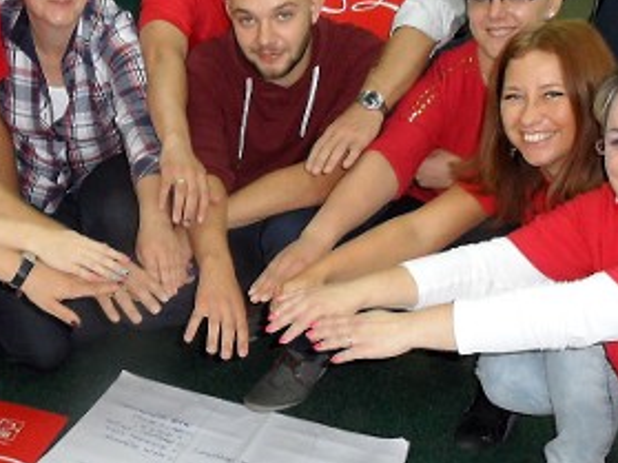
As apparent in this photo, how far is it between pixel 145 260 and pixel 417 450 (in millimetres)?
733

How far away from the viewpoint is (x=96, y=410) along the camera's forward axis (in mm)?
2023

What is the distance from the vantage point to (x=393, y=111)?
233 cm

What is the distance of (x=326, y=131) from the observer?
218cm

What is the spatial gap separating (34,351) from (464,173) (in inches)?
41.2

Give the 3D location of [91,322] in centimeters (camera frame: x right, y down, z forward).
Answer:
(-52, 22, 223)

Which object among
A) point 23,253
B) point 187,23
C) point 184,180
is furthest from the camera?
point 187,23

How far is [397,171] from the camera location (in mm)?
2134

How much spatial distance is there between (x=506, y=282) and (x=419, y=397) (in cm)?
65

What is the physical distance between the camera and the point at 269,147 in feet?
7.65

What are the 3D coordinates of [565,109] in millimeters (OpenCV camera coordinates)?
(449, -213, 1789)

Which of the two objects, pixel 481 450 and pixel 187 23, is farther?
pixel 187 23

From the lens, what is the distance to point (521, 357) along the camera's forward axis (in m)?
1.99

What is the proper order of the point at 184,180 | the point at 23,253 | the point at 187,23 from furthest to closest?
the point at 187,23 → the point at 184,180 → the point at 23,253

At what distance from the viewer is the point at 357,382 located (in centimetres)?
234

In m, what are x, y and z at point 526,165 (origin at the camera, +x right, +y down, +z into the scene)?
(0.42, -0.13, 1.95)

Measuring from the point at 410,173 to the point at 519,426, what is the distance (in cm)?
64

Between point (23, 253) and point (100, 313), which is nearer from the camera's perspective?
point (23, 253)

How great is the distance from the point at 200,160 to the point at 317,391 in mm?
619

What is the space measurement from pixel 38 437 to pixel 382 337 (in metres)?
0.82

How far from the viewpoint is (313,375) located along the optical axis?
220 cm

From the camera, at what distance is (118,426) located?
1.98m

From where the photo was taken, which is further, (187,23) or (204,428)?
(187,23)
